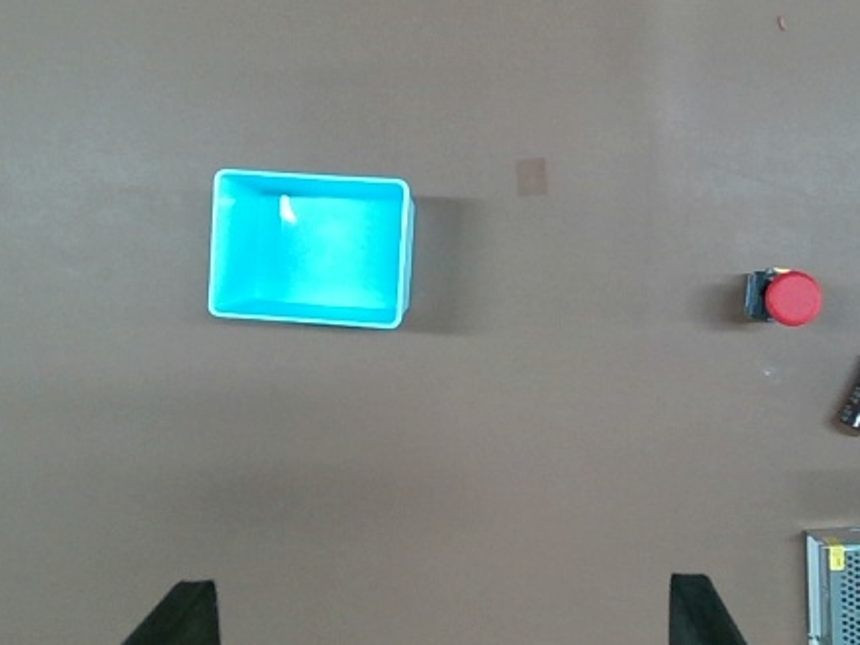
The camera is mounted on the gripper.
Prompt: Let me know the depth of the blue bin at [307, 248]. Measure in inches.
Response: 24.5 in from the camera.

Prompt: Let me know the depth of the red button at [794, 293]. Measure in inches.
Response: 21.0 in from the camera.

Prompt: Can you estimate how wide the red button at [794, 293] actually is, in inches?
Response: It measures about 1.5 in.

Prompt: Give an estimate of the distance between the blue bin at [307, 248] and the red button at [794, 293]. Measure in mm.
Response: roughly 375 mm

